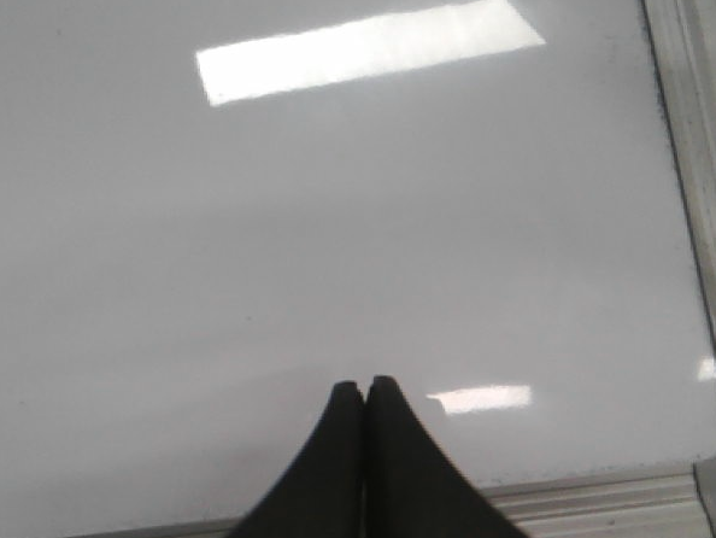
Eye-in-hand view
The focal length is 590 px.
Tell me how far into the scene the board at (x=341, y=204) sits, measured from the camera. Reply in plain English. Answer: The board at (x=341, y=204) appears at a camera distance of 16.5 cm.
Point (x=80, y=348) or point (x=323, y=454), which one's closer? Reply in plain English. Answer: Depth-wise, of point (x=323, y=454) and point (x=80, y=348), the nearer is point (x=323, y=454).
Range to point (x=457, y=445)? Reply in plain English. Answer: Point (x=457, y=445) appears at a camera distance of 15.5 cm.
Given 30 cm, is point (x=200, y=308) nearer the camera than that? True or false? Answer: True.
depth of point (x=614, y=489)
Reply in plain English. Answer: The photo places point (x=614, y=489) at a depth of 14.5 cm.
